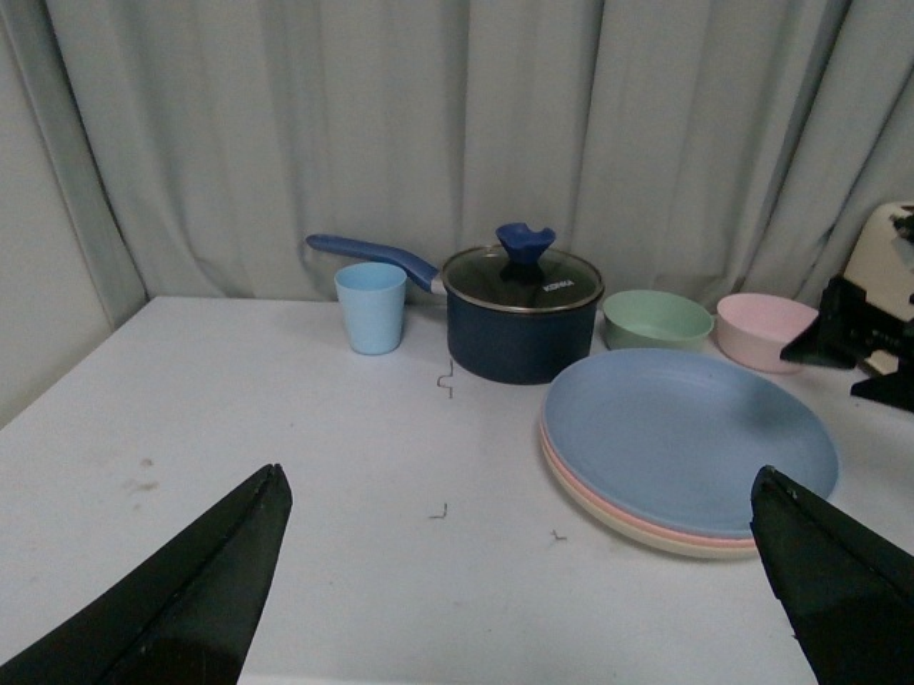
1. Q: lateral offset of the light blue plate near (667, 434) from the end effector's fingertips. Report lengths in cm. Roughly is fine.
18 right
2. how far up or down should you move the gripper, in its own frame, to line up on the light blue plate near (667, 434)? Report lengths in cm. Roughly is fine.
25 down
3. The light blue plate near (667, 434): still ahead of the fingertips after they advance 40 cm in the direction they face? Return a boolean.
false
